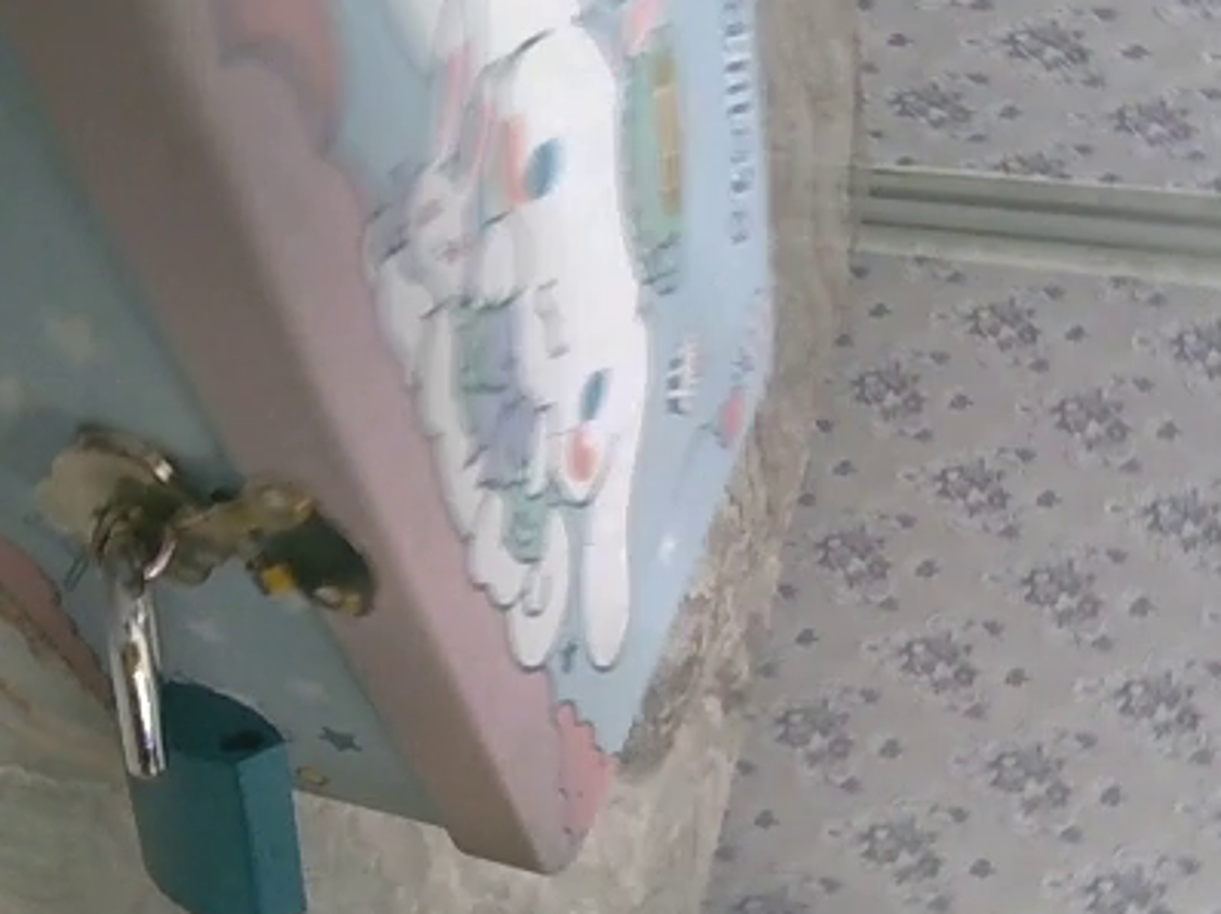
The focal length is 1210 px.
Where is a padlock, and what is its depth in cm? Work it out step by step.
Position in the image: (216, 817)
Endpoints: (138, 819), (293, 798)
Size in the image = √((293 - 138)² + (819 - 798)²) = 156 px
Physical size ≈ 1.9 cm
Distance = focal length · physical size / size in the image = 1210 · 1.9 / 156 = 14.7 cm
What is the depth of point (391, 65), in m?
0.10
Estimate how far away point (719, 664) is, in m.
0.60
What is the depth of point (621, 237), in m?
0.16
